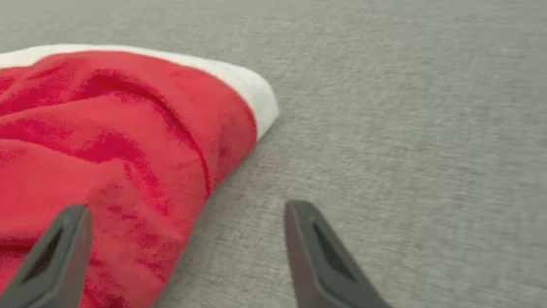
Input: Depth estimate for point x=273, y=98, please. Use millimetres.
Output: 204mm
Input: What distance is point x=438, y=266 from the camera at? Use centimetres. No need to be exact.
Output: 15cm
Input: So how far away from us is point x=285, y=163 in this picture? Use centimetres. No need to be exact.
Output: 19cm
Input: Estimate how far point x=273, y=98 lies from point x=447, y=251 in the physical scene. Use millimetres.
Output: 86mm
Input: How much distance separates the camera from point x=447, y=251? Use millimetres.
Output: 158mm
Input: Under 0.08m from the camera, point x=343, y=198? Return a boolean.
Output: false
